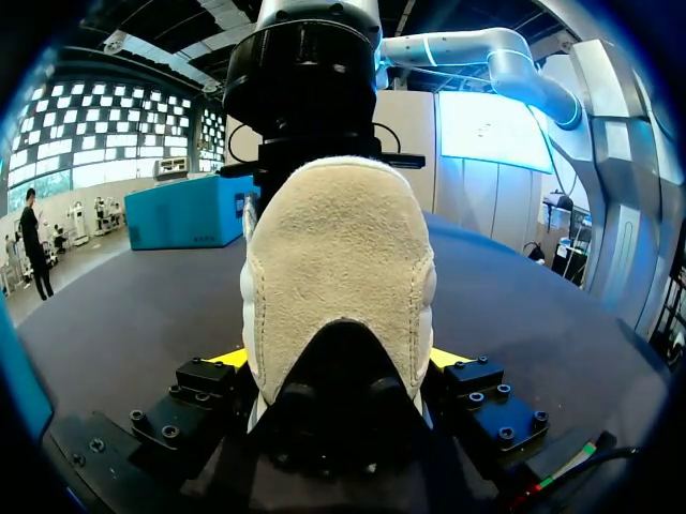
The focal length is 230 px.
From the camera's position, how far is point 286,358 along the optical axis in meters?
0.069

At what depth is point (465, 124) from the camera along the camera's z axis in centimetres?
149.8

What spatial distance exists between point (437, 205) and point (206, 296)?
2.274m

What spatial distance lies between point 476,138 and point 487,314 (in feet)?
6.526

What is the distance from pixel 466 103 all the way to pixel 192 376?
7.536ft

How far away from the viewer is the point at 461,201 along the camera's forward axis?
2.028 meters

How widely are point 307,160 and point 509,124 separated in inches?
83.22

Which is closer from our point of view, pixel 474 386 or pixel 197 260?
pixel 474 386

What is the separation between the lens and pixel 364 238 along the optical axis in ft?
0.220

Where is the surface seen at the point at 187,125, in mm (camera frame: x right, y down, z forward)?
(-4029, -3578, 4095)

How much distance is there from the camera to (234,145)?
2.284m

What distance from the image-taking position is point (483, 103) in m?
1.308

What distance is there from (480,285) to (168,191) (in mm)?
571

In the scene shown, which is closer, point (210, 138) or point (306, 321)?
point (306, 321)

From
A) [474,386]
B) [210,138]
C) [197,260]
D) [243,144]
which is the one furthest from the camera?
[210,138]

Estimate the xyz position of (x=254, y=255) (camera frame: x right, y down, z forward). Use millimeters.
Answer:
(-29, -2, 71)

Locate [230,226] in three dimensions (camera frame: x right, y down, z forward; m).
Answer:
(-0.229, -0.075, 0.430)

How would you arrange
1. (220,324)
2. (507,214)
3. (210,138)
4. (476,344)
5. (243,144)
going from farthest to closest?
1. (210,138)
2. (243,144)
3. (507,214)
4. (220,324)
5. (476,344)

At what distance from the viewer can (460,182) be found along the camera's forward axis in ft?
6.362

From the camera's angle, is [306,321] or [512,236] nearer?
[306,321]

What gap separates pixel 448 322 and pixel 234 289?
0.757 ft

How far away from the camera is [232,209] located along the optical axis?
430mm

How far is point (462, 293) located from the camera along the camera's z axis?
0.237 meters
